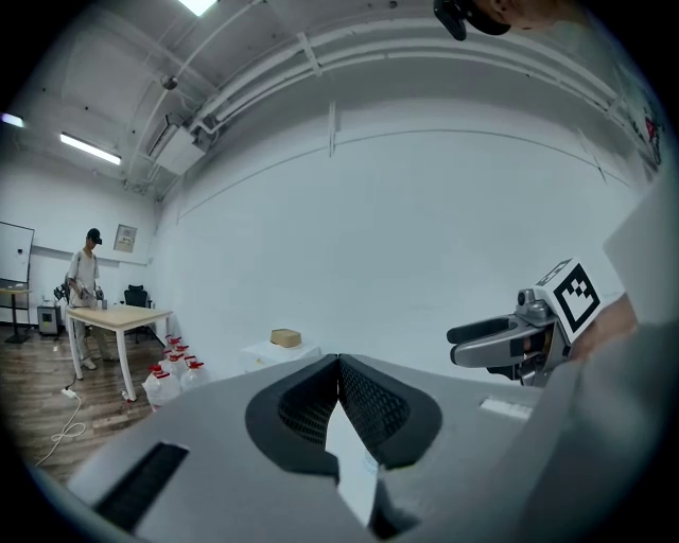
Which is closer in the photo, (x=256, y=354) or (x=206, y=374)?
(x=256, y=354)

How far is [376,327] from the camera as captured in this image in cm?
77.8

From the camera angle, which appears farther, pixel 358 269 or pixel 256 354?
pixel 358 269

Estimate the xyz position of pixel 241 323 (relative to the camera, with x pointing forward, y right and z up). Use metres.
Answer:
(1.084, -0.756, -0.401)

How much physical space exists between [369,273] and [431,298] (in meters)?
0.331

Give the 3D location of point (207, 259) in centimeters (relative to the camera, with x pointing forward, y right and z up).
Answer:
(135.5, -134.7, 12.7)

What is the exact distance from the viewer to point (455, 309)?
2.183ft

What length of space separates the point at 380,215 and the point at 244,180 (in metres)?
1.376

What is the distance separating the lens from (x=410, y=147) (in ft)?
2.700

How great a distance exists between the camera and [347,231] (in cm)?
89.1

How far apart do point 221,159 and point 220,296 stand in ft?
6.383

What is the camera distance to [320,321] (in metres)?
0.877

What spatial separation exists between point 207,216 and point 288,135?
49.47 inches

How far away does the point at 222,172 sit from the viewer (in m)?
1.558

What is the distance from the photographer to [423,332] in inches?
27.58

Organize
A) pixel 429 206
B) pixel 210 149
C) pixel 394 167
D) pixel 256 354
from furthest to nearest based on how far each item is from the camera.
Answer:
pixel 210 149
pixel 394 167
pixel 429 206
pixel 256 354

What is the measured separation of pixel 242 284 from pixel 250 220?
0.528 meters

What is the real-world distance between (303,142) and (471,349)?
5.317 ft

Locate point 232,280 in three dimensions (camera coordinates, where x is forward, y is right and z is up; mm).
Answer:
(1168, -877, -71)

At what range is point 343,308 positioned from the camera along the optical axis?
84.5 centimetres

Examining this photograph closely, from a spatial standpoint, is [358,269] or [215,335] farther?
[215,335]

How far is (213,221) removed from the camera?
1408 mm

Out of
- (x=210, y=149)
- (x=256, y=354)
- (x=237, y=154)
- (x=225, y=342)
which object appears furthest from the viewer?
(x=210, y=149)
